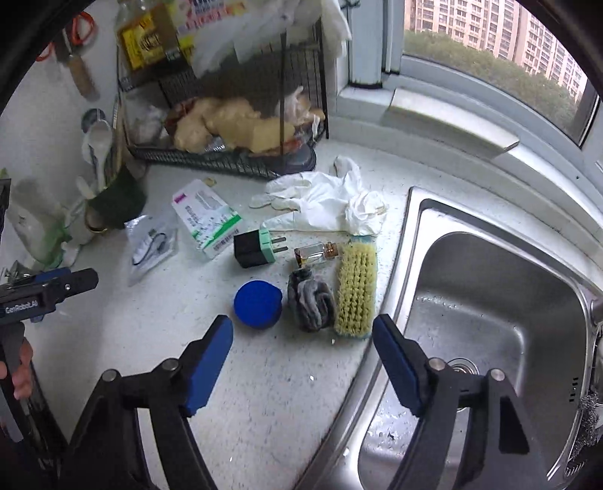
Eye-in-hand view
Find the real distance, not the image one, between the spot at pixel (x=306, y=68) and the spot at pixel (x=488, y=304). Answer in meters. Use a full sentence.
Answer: A straight line from the spot at pixel (x=306, y=68) to the spot at pixel (x=488, y=304) would be 0.479 metres long.
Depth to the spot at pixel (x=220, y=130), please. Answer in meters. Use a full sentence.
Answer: The spot at pixel (x=220, y=130) is at a depth of 0.232 metres.
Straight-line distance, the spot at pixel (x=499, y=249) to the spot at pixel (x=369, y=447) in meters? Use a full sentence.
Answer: Going straight from the spot at pixel (x=499, y=249) to the spot at pixel (x=369, y=447) covers 0.340 metres.
